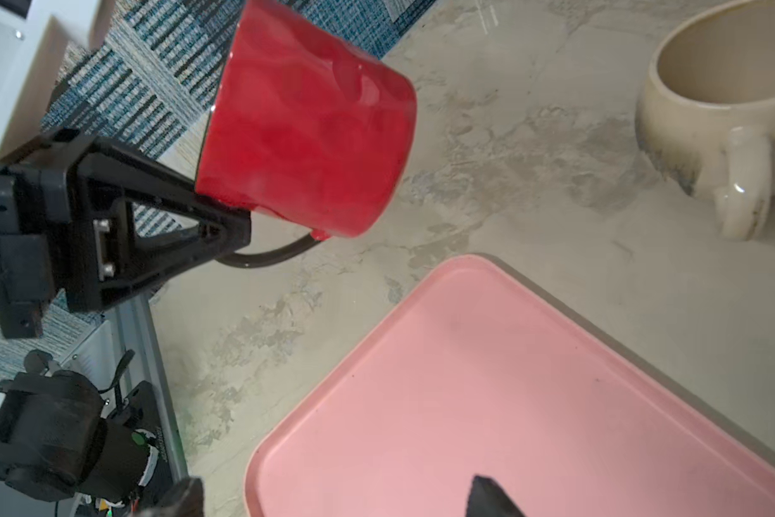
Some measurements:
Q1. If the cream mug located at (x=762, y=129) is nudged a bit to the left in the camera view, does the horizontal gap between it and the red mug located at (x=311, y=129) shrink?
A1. yes

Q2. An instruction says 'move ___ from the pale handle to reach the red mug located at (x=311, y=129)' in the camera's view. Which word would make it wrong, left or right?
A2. right

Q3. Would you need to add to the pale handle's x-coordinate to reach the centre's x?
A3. no

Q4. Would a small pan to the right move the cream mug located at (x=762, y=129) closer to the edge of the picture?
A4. no

